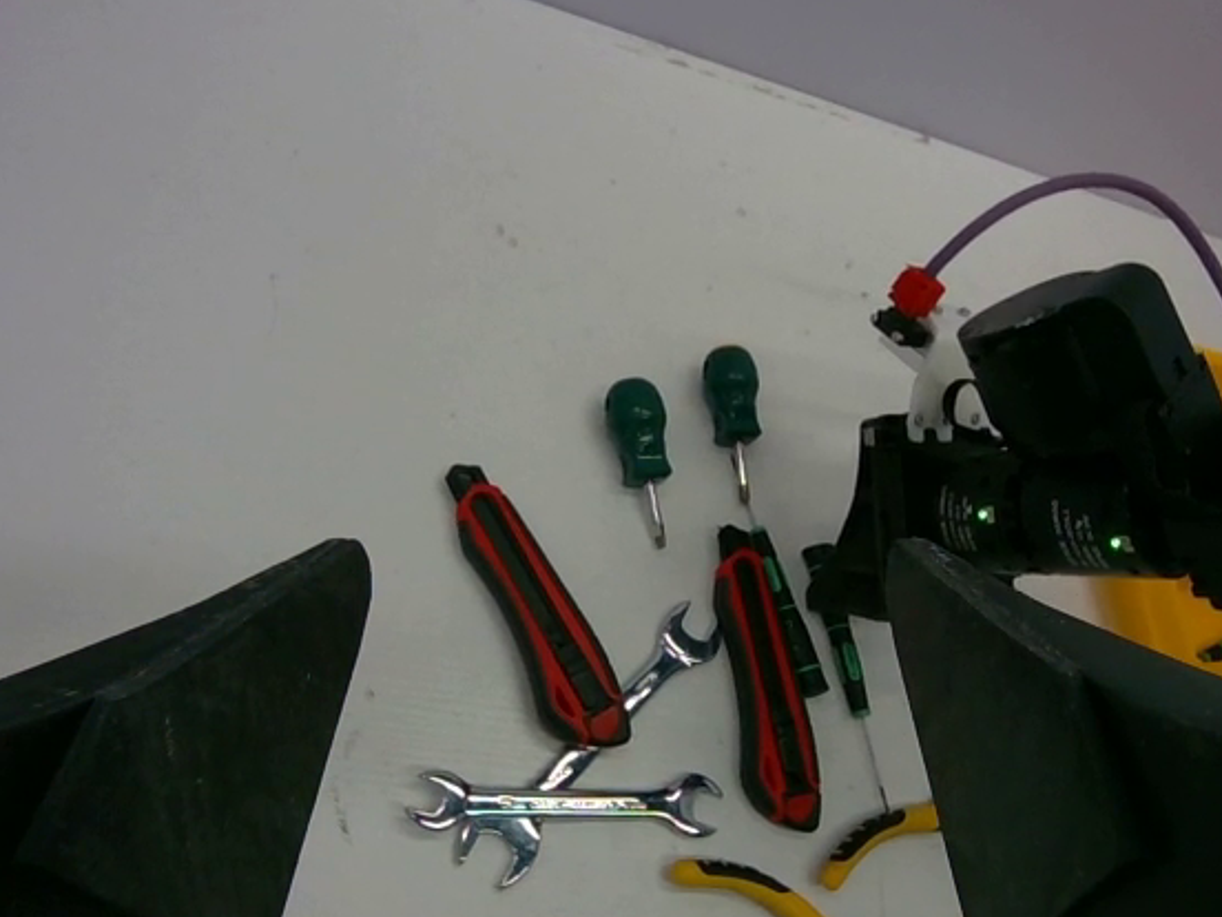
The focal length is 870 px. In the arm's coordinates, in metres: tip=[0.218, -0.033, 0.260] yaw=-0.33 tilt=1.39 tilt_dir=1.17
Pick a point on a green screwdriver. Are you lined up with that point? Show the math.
Green screwdriver: at (729, 371)
Where the gripper would land if it went straight down: (431, 781)
Gap right in the image ≈ 0.143 m
Gap up in the image ≈ 0.233 m
Image right, in the arm's axes = (cos(yaw), sin(yaw)) = (cos(-0.33), sin(-0.33)) = (0.946, -0.324)
Image up, in the arm's axes = (-sin(yaw), cos(yaw)) = (0.324, 0.946)
Move = gap right * image right + gap up * image up = 0.143 * (0.946, -0.324) + 0.233 * (0.324, 0.946) = (0.211, 0.174) m
Target = tip + move = (0.218, -0.033) + (0.211, 0.174) = (0.429, 0.141) m
Length of the move = sqrt(0.211^2 + 0.174^2) = 0.273 m
Lined up (within 0.02 m)? 0.273 >= 0.02, so no
